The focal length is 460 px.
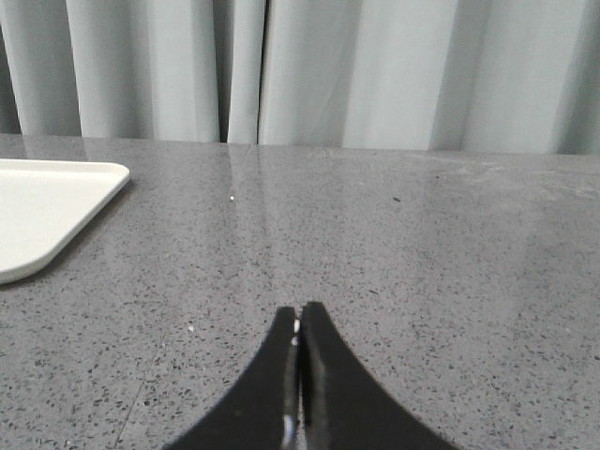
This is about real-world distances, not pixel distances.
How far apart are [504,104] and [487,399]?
497 mm

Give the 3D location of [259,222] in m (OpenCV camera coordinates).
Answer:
(-0.033, 0.007, 0.396)

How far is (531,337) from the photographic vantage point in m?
0.27

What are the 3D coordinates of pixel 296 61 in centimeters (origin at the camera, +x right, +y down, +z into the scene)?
(0.0, -19.3, 58.6)

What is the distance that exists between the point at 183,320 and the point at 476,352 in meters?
0.16

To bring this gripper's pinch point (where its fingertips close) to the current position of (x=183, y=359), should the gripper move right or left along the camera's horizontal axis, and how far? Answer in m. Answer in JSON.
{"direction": "left", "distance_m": 0.061}

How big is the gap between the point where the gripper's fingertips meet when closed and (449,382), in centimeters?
14.3

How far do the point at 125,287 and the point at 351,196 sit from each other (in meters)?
0.24

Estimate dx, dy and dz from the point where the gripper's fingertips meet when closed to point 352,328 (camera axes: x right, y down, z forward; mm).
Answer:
(29, 34, 149)

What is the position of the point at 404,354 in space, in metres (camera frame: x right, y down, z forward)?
(0.057, 0.075, 0.247)

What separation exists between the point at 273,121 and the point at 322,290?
1.197ft

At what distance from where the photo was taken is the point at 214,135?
0.64 m

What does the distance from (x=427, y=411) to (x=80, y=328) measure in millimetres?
187

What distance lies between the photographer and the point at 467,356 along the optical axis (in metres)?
0.25

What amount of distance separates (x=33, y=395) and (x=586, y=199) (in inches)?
19.73

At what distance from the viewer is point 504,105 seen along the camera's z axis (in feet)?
2.03

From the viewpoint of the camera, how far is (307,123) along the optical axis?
0.63 metres

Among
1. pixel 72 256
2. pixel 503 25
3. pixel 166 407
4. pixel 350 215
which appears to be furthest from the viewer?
pixel 503 25

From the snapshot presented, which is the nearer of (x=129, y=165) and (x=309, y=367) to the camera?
(x=309, y=367)

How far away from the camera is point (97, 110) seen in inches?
24.88

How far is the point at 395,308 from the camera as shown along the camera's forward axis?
28.4cm

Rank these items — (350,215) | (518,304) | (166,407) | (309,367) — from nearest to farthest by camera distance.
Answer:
(309,367)
(166,407)
(518,304)
(350,215)

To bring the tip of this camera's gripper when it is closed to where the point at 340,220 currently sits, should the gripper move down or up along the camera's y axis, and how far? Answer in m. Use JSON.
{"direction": "up", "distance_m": 0.026}

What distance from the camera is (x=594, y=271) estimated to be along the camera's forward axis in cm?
33.8

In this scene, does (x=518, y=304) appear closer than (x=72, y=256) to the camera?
Yes

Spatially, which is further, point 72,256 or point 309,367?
point 72,256

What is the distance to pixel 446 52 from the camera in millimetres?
576
